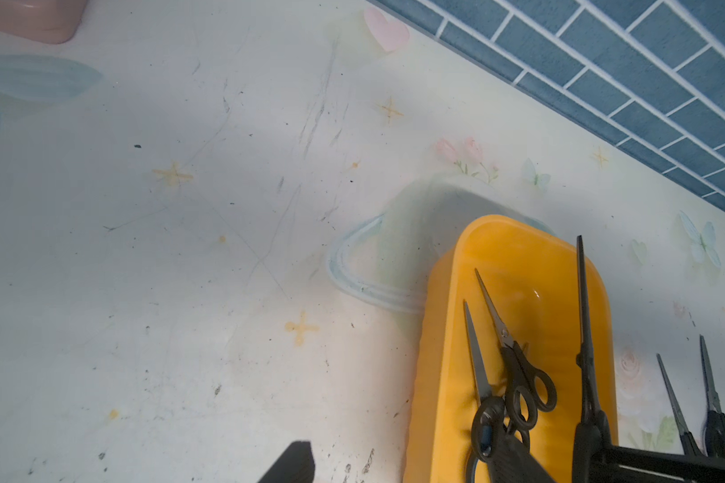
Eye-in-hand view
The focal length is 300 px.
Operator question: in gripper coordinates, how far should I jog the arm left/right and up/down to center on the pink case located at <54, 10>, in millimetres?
Left 223 millimetres / up 140 millimetres
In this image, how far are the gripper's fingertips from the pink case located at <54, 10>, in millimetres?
About 318 millimetres
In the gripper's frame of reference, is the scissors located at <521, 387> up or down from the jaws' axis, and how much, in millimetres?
Down 121 millimetres
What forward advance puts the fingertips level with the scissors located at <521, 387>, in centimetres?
About 13.1 centimetres
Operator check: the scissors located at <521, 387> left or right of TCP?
Right
